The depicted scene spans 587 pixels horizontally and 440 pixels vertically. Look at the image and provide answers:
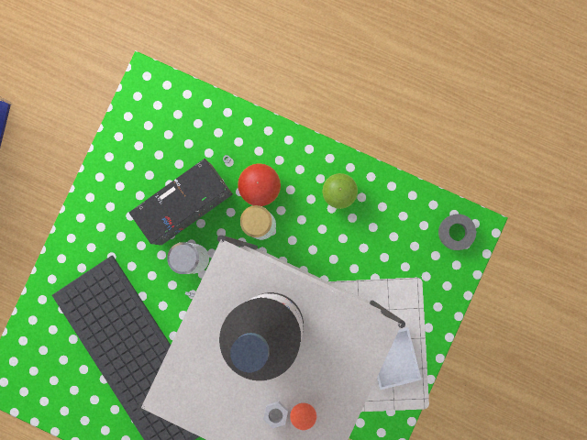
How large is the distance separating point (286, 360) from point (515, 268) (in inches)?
61.78

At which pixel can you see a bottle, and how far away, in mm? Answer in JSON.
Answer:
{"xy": [261, 336], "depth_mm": 663}

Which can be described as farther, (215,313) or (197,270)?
(197,270)

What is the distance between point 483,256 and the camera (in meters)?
1.462

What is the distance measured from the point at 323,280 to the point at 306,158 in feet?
0.732

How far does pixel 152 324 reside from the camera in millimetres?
1459

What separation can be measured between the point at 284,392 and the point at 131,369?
0.585 meters

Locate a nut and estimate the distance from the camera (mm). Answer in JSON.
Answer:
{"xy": [272, 422], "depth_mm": 930}

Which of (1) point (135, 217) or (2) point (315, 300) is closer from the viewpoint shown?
(2) point (315, 300)

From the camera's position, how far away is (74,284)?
1.467 meters

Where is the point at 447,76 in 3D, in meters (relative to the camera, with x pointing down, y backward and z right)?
(-0.392, -2.226, 0.420)

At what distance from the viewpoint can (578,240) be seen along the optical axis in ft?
7.190

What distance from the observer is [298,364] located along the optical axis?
0.945 meters

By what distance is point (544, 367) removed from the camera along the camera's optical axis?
2.177m

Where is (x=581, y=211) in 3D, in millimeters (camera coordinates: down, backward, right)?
(-23, -2196, 775)

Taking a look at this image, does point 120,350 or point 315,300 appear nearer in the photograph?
point 315,300

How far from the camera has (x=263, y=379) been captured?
0.755 m

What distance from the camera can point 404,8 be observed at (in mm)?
2240

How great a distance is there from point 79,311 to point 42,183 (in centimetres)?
87.9
